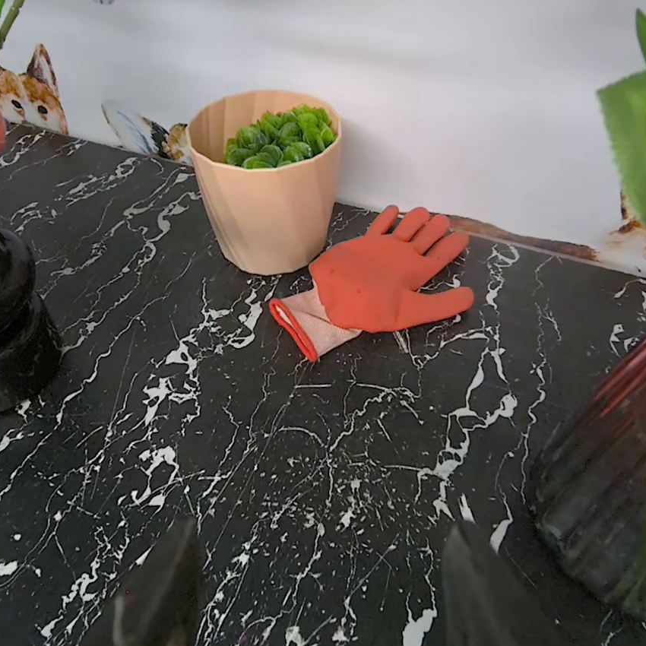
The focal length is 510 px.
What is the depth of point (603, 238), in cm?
51.6
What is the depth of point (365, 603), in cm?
29.3
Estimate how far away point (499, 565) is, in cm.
8.0
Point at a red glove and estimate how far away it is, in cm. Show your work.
Location: (372, 273)
Opposite edges: (271, 309), (466, 246)
Size in the image = √((466 - 271)² + (309 - 246)²) = 205 px
Actual size ≈ 19.6 cm
Depth = focal length × actual size / size in the image = 510 × 19.6 / 205 = 48.8 cm
